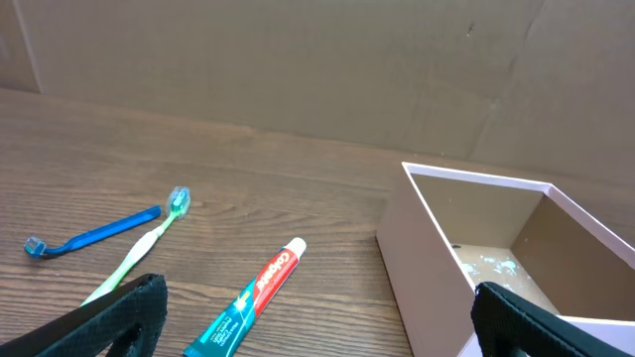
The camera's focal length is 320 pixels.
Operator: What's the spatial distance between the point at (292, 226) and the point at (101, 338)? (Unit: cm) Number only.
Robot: 31.2
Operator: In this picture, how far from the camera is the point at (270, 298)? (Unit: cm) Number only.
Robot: 28.3
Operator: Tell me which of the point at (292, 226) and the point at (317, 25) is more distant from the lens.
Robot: point at (317, 25)
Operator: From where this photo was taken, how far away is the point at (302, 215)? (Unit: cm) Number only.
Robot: 40.0
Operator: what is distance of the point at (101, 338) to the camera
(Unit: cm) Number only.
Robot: 6.9
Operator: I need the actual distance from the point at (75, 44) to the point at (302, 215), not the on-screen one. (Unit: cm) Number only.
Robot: 46.4
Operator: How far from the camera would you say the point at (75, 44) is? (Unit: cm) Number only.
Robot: 50.9
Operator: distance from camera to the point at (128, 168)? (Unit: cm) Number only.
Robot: 42.0
